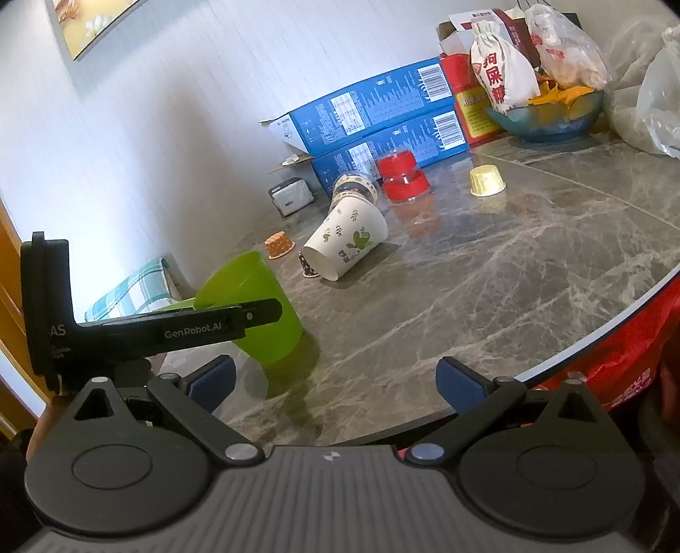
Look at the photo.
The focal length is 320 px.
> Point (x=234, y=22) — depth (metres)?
0.625
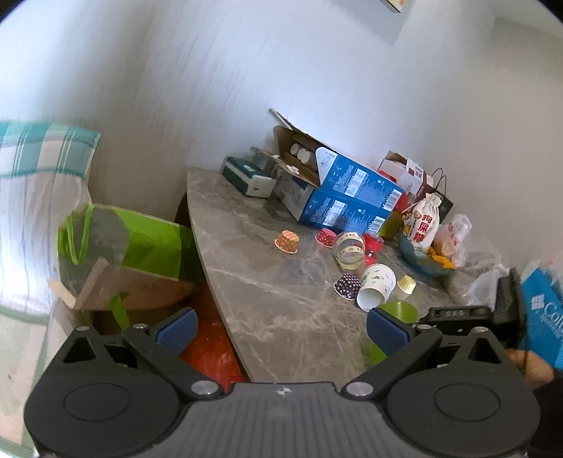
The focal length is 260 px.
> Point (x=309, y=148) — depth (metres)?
0.709
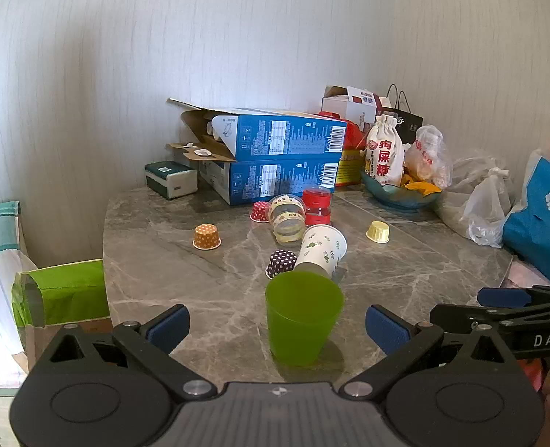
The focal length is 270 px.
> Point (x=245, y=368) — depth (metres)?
0.261
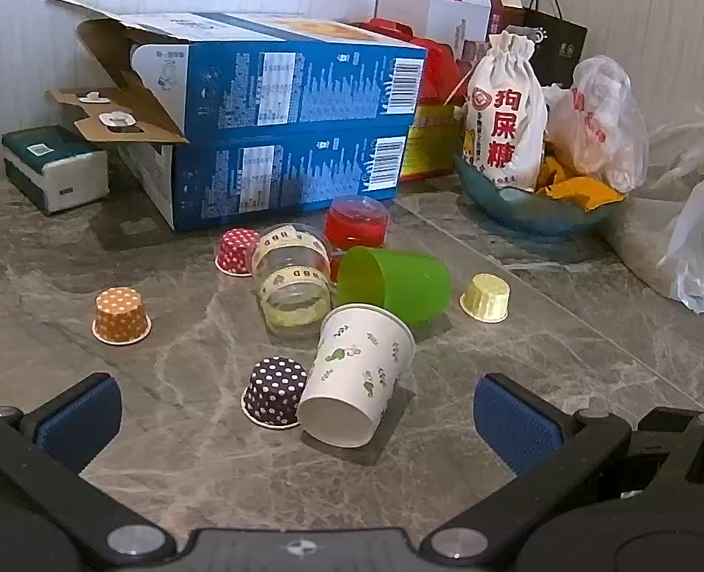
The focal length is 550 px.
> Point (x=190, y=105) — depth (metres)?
0.494
